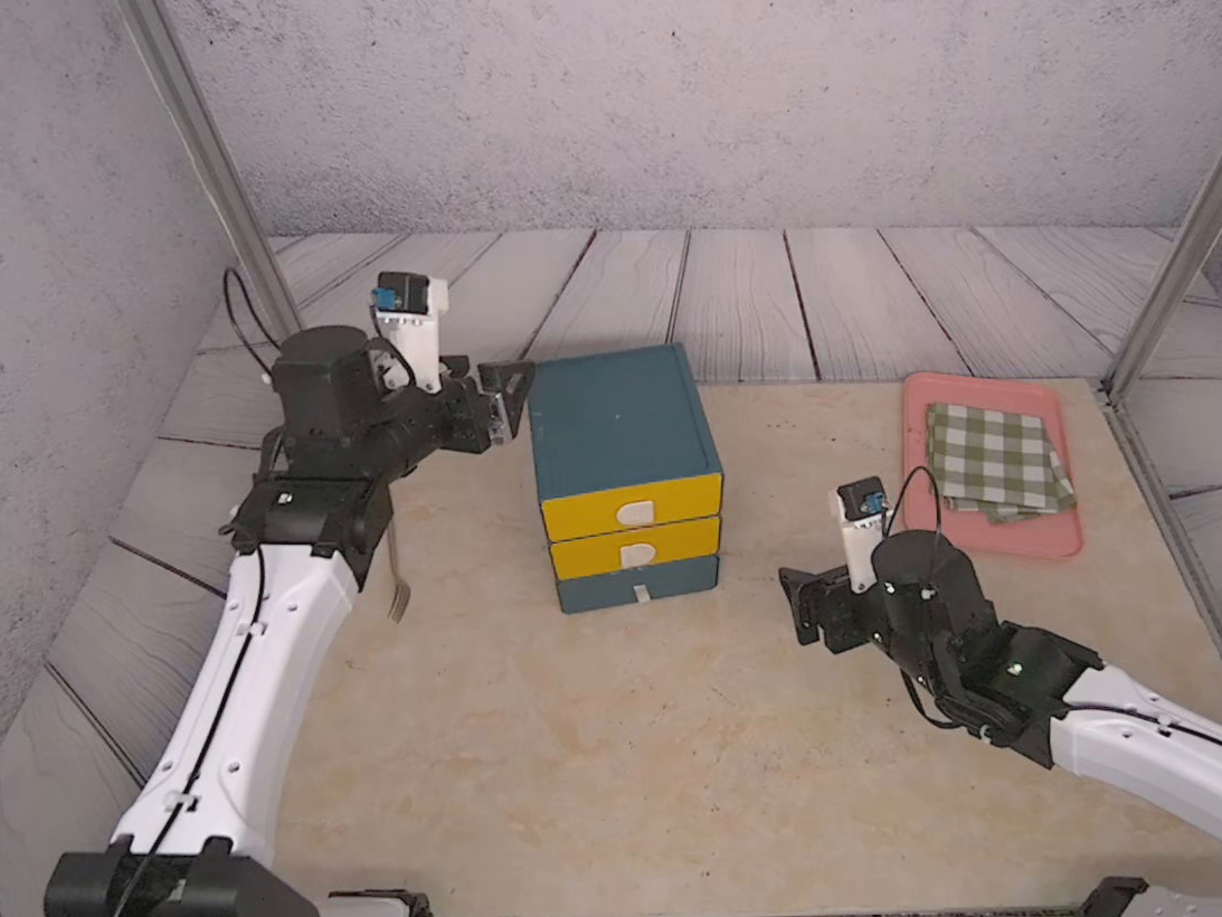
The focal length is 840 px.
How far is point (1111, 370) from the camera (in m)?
1.246
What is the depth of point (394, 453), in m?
0.621
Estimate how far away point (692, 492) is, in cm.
86.7
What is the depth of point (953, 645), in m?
0.589
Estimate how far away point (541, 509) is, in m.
0.835
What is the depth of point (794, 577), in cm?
72.5
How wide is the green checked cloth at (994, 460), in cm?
17.7
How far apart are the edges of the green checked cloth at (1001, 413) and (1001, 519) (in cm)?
16.5
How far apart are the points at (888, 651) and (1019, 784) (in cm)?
32.7
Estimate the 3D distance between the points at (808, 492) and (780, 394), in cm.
18.3
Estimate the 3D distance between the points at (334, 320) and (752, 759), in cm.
80.8
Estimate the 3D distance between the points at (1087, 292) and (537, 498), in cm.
81.7
